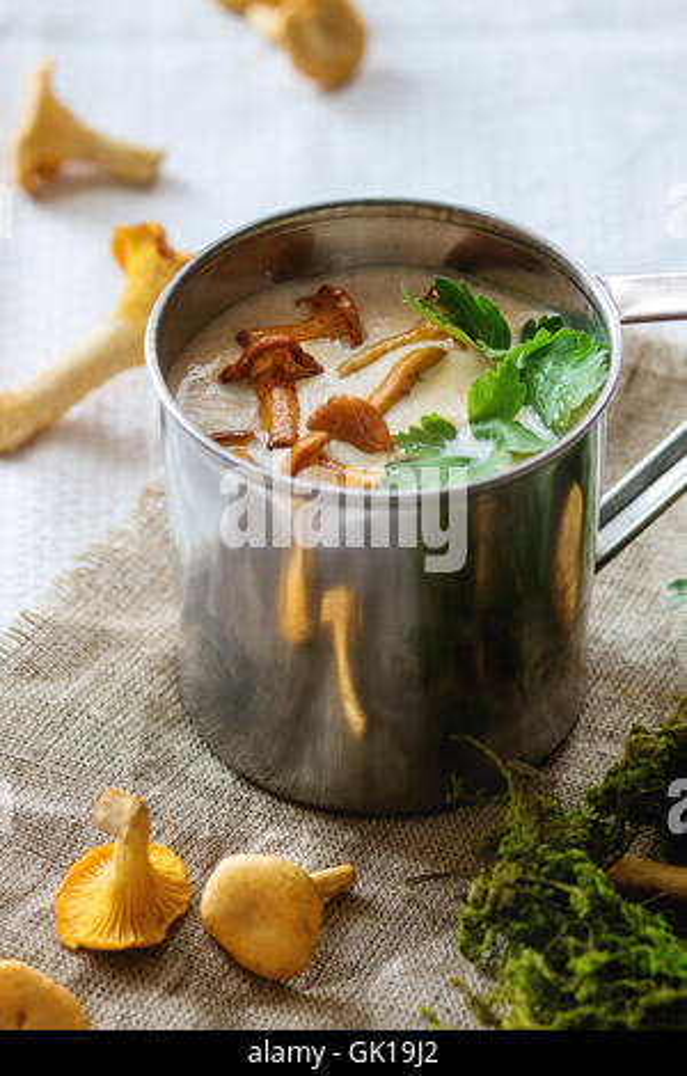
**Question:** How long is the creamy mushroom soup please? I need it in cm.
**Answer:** 8.0 cm.

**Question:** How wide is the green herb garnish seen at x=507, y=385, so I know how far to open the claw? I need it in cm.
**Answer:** 3.5 cm.

